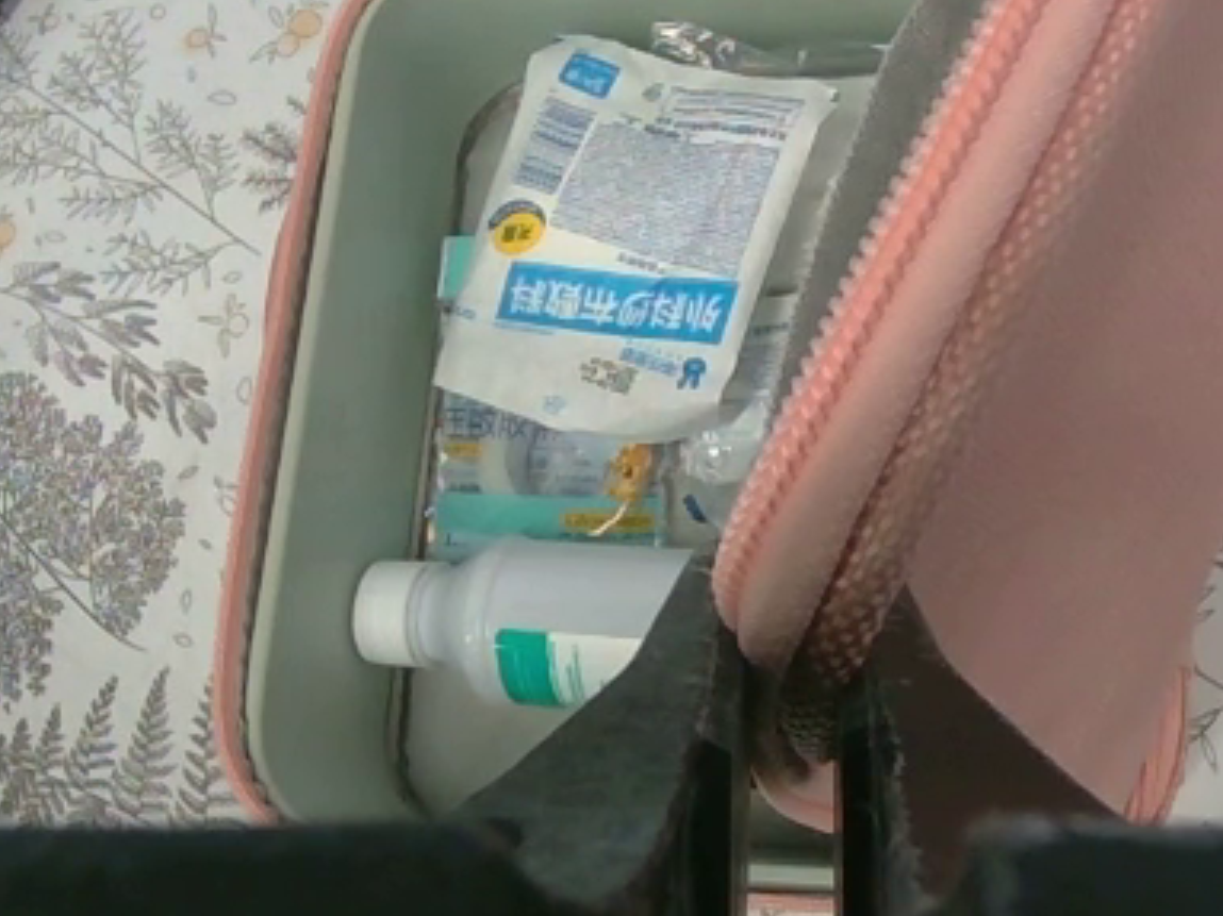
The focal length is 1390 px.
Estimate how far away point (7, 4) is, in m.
0.518
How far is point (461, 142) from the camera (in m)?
0.427
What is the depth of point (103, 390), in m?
0.460
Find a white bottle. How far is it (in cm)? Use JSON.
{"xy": [531, 617], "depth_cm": 35.7}
